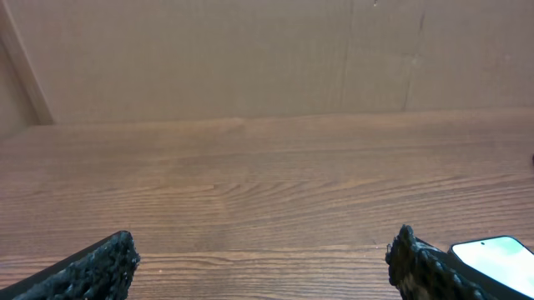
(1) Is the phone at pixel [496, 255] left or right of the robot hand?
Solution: right
